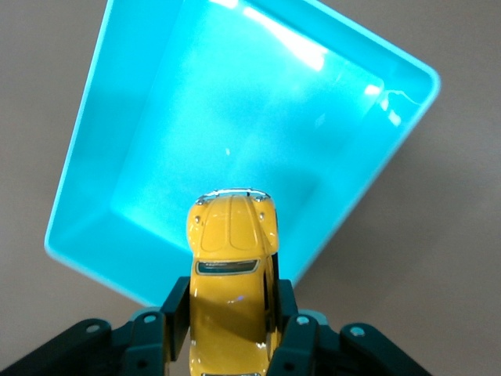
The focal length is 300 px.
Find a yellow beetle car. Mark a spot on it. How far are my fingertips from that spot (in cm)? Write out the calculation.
Where the fingertips would meet: at (233, 306), depth ≈ 16.4 cm
Yellow beetle car: at (232, 222), depth ≈ 14.8 cm
Ahead = object depth − fingertip depth = 14.8 − 16.4 = -1.6 cm
Right of the fingertips ≈ 0.0 cm
Down from the fingertips ≈ -4.7 cm
Straight-line distance = √(ahead² + right² + down²) = √((-1.6)² + 0.0² + (-4.7)²) = 5.0 cm
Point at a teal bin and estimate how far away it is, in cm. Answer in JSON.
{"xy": [275, 97], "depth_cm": 32.8}
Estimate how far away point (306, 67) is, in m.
0.312
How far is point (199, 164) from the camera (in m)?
0.369
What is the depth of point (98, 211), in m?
0.382
